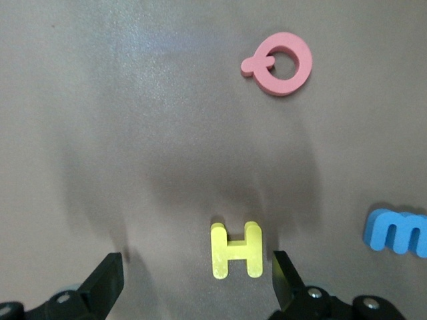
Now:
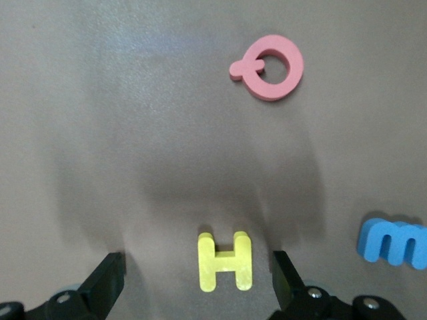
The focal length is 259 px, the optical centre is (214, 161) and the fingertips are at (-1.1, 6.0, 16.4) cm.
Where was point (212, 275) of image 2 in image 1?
[224, 263]
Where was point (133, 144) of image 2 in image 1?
[148, 138]
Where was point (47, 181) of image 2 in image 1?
[54, 175]
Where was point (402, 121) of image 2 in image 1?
[408, 115]
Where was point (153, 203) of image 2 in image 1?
[167, 194]
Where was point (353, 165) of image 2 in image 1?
[359, 157]
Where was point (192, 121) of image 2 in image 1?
[205, 115]
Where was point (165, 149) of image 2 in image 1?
[179, 143]
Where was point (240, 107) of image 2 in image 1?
[251, 102]
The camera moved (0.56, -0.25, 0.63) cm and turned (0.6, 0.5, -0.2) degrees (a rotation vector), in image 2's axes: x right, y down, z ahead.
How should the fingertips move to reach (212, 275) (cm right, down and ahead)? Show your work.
Match in image 1: (224, 263)
Lens distortion: small
With the camera's turn undone = (224, 263) rotated by (-0.6, -0.5, 0.2) degrees = (221, 266)
Parallax in x = 221 - 212 = 9 px, too small to triangulate
Depth ≈ 14.2 cm
Right of the camera = (x - centre x) * depth / focal length = (212 - 214) * 14.2 / 259 = -0.1 cm
Down from the camera = (y - centre y) * depth / focal length = (275 - 161) * 14.2 / 259 = 6.3 cm
From the fingertips = (right, down, depth) - fingertips = (-0.1, 6.3, 14.2) - (-1.1, 6.0, 16.4) = (1.0, 0.3, -2.2) cm
Would closing now pinch that exact spot? yes
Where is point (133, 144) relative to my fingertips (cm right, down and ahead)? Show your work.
Match in image 1: (148, 138)
Lens distortion: small
With the camera's turn undone = (148, 138) rotated by (-0.6, -0.5, 0.2) degrees = (146, 140)
Parallax in x = 146 - 133 = 13 px
Pixels from centre = 146 - 214 = -68 px
Depth = (focal length * move right - pixels from centre * move ahead) / parallax = (259 * 0.56 - (-68) * 0.63) / 13 = (145.04 - (-42.84)) / 13 = 187.88 / 13 = 14.5 cm
Right of the camera = (x - centre x) * depth / focal length = (133 - 214) * 14.5 / 259 = -4.5 cm
Down from the camera = (y - centre y) * depth / focal length = (144 - 161) * 14.5 / 259 = -1.0 cm
From the fingertips = (right, down, depth) - fingertips = (-4.5, -1.0, 14.5) - (-1.1, 6.0, 16.4) = (-3.4, -7.0, -1.9) cm
Would closing now pinch that exact spot? no
